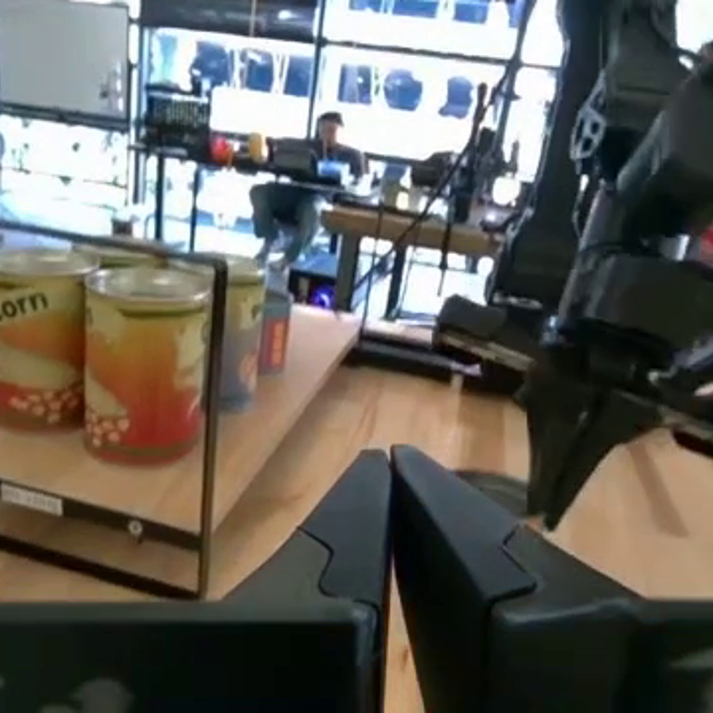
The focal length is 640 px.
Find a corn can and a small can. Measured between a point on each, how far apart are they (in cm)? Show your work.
Corn can: at (244, 313), depth ~ 42.6 cm
Small can: at (28, 278), depth ~ 34.8 cm
Difference across the image ~ 10.9 cm
Depth difference = 42.6 - 34.8 = 7.8 cm
Total distance = sqrt(difference across the image**2 + depth difference**2) = sqrt(10.9**2 + 7.8**2) = 13.4 cm
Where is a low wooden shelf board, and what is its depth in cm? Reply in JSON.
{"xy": [46, 464], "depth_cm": 35.2}
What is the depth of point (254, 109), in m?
3.662
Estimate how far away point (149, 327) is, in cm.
33.4
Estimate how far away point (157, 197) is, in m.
3.674
